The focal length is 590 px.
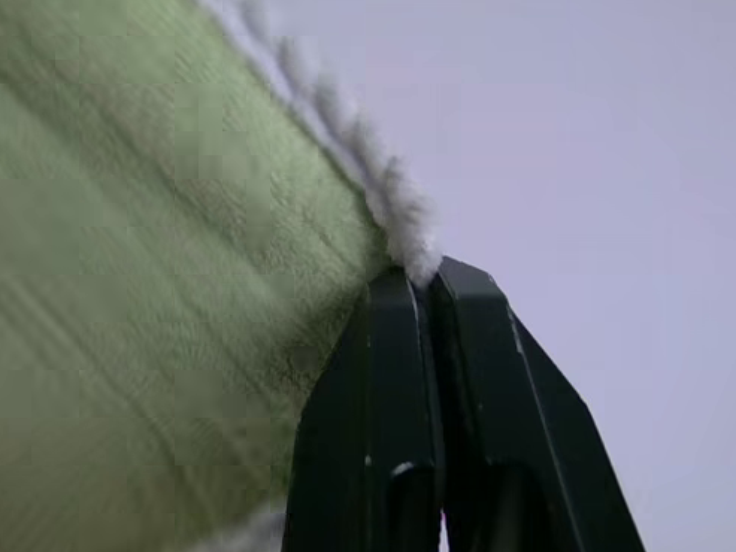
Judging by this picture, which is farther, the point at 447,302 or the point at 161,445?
the point at 161,445

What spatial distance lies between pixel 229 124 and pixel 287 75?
0.013 metres

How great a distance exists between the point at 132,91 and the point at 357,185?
0.038 m

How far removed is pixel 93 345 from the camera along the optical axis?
0.103 metres

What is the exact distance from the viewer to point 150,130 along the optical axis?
0.091 metres

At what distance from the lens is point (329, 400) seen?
0.067 meters

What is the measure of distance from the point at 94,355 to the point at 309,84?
6.1 cm

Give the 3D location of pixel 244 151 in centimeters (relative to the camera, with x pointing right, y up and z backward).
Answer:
(-2.0, 2.0, -9.3)

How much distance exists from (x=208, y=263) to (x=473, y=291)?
4.4 centimetres

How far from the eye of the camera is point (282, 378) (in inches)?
3.88

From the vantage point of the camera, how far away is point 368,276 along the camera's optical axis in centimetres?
9.6

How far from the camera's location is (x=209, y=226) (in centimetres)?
9.5

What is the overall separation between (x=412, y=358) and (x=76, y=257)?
6.3 cm

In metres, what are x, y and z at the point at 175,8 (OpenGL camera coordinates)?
(-0.030, 0.042, -0.089)

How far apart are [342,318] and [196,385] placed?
0.097 ft

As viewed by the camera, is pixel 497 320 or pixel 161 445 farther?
pixel 161 445

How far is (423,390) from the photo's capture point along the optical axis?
0.068m

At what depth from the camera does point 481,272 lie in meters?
0.084

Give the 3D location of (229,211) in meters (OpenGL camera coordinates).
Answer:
(-0.022, 0.011, -0.094)

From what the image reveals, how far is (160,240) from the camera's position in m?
0.096

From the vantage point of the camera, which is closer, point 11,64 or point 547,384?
point 547,384
